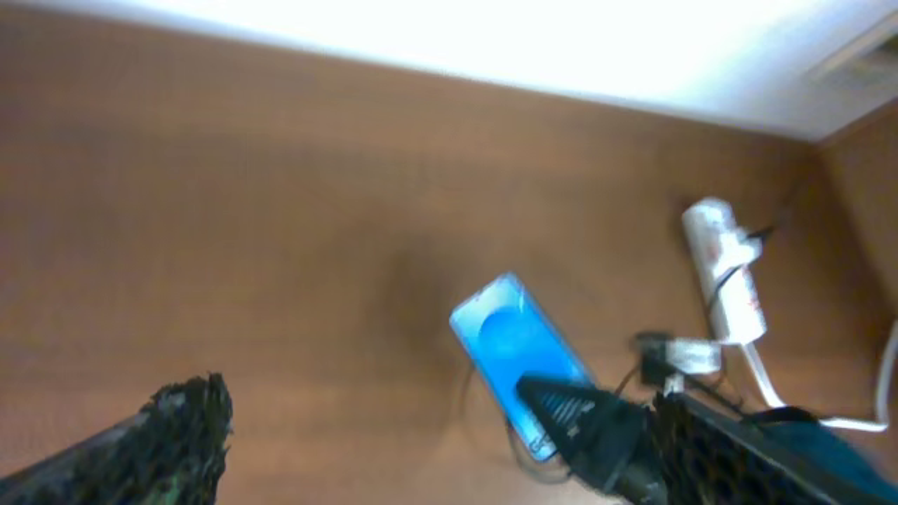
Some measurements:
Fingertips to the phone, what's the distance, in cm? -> It measures 31.5 cm.
